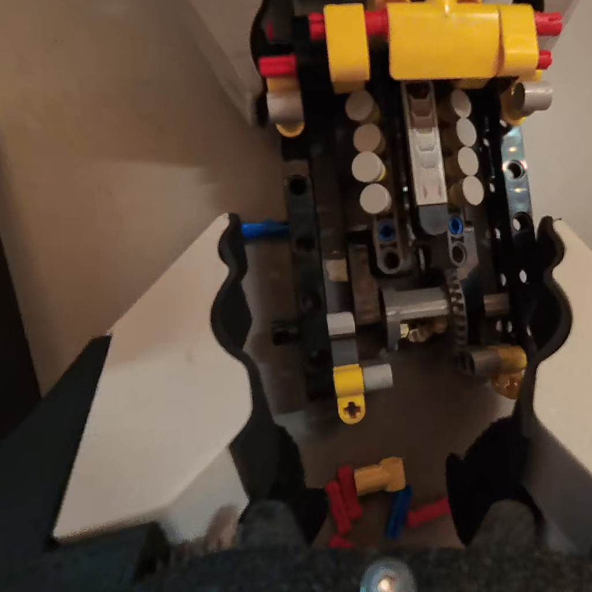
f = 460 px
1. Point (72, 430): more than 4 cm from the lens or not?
yes
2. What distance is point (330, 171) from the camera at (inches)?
5.5 in
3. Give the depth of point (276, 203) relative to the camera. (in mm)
156 mm
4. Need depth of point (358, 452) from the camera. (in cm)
15.2 cm
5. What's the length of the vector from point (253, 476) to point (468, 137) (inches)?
3.8 in
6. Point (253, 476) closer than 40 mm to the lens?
no
